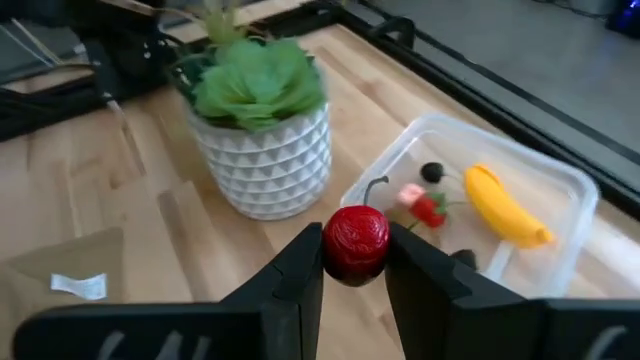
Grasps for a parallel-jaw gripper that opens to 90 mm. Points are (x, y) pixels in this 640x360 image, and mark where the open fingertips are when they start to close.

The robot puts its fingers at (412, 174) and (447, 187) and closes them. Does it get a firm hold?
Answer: Yes

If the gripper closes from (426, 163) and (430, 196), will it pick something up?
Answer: Yes

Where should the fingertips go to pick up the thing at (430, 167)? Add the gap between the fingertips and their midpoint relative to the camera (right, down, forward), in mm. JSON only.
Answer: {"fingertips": [[413, 181], [446, 174]], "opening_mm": 39, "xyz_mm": [117, -3, 364]}

